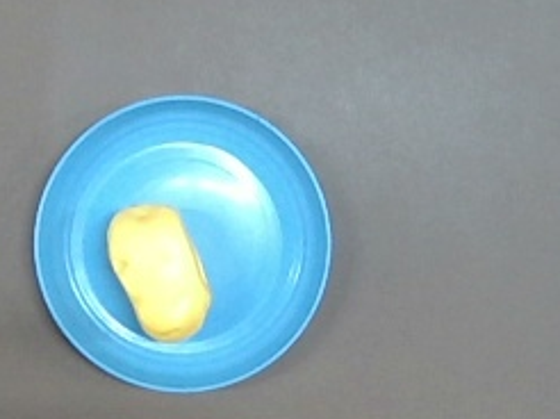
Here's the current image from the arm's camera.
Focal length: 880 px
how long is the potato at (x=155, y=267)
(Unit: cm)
Approximately 8.9 cm.
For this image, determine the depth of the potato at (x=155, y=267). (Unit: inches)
Approximately 22.0 in.
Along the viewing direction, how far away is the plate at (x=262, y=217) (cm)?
Approximately 59.2 cm.
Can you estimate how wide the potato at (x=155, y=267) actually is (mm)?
Approximately 51 mm.
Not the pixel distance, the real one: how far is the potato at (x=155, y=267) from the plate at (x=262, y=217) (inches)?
Approximately 3.3 in.
